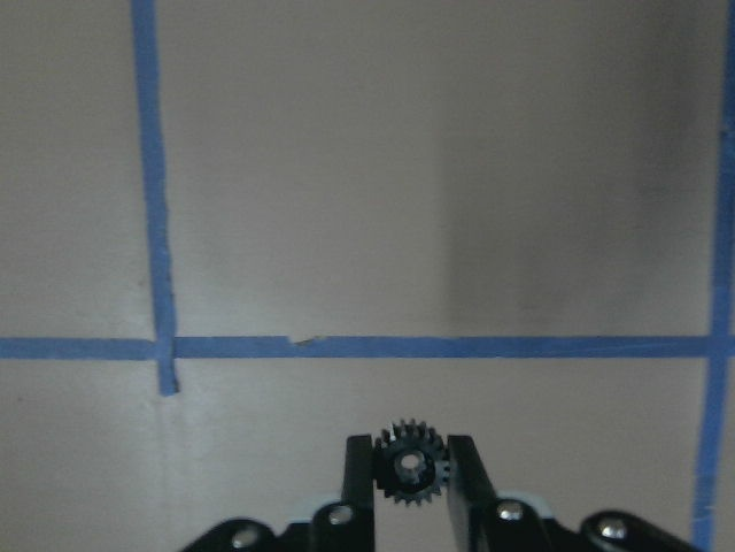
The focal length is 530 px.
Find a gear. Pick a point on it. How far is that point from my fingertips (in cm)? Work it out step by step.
Where the fingertips would meet: at (409, 468), depth ≈ 16.0 cm
Gear: at (409, 453), depth ≈ 14.8 cm
Forward = object depth − fingertip depth = 14.8 − 16.0 = -1.2 cm
Right of the fingertips ≈ -0.1 cm
Down from the fingertips ≈ -0.8 cm
Distance = √(forward² + right² + down²) = √((-1.2)² + (-0.1)² + (-0.8)²) = 1.4 cm
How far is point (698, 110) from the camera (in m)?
0.222
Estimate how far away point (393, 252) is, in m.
0.232
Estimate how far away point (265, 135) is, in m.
0.225
